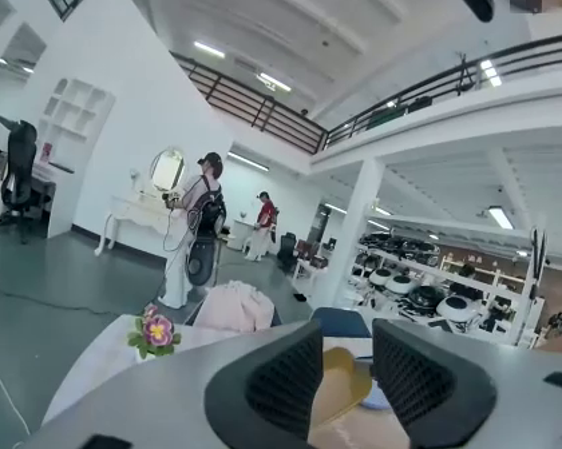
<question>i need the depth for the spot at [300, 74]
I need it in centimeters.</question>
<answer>About 625.2 cm from the camera.</answer>
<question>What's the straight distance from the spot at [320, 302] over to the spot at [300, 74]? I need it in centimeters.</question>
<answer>I get 735.2 cm.</answer>
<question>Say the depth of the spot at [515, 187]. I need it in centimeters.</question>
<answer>It's roughly 145.5 cm from the lens.</answer>
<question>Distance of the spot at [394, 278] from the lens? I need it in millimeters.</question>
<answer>Close to 1733 mm.</answer>
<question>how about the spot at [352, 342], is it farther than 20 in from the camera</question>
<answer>Yes</answer>
